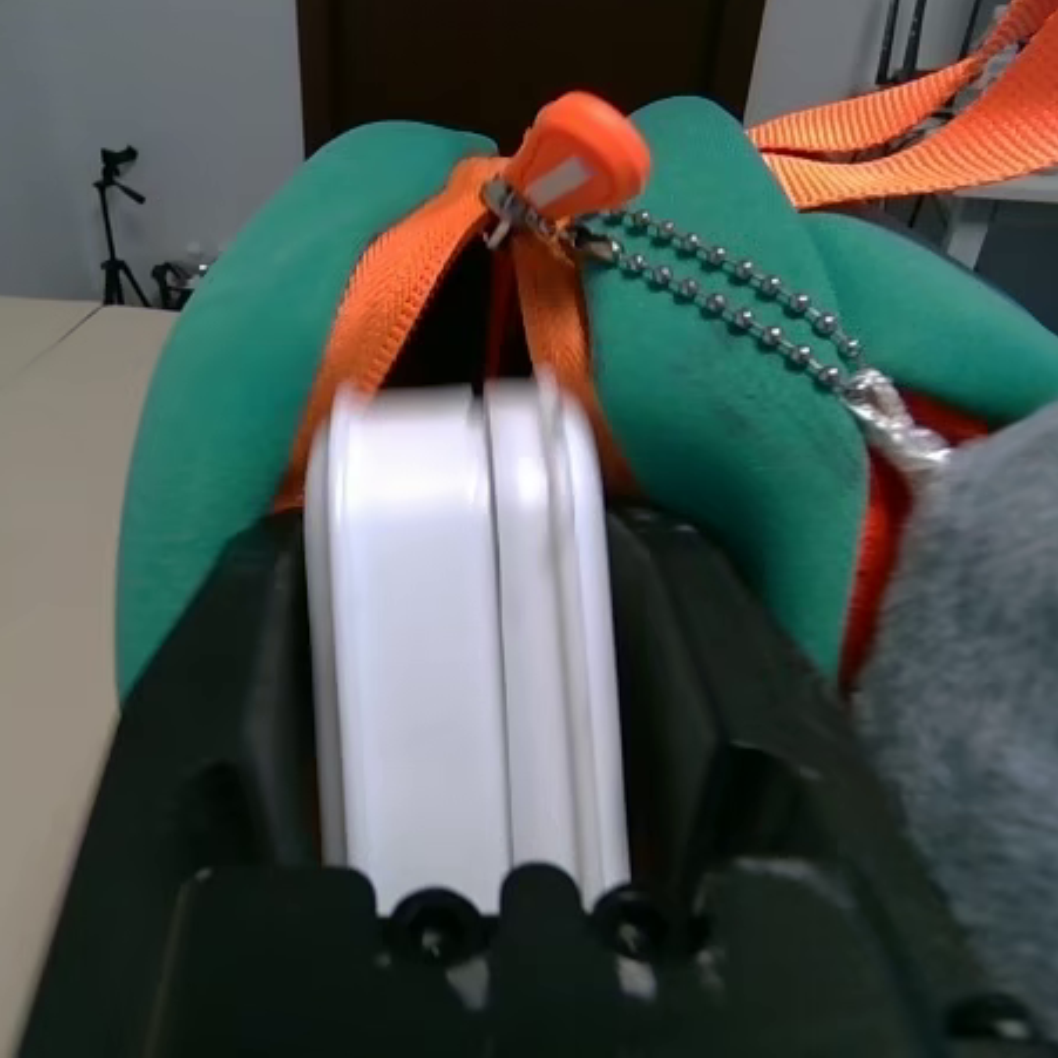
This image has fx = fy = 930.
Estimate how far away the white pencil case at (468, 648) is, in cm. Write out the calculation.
Real size: about 3.0 cm
Opposite edges: (314, 659), (613, 639)
Size in pixels = sqrt((613 - 314)^2 + (659 - 639)^2) = 300 px
Distance from the camera = focal length * real size / size in pixels = 930 * 3.0 / 300 = 9.3 cm
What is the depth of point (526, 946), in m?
0.061
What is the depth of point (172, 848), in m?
0.070
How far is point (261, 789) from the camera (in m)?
0.077
